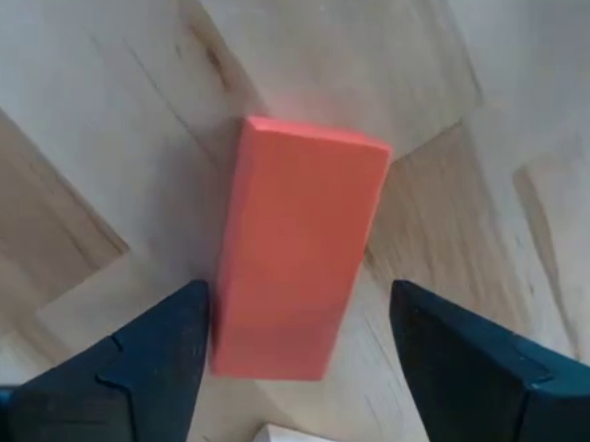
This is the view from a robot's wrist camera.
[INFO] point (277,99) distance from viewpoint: 9.5 centimeters.
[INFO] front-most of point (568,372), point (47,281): Point (568,372).
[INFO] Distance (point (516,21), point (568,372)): 7.7 centimeters.
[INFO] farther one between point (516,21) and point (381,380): Point (381,380).
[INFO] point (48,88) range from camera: 8.3 centimeters.
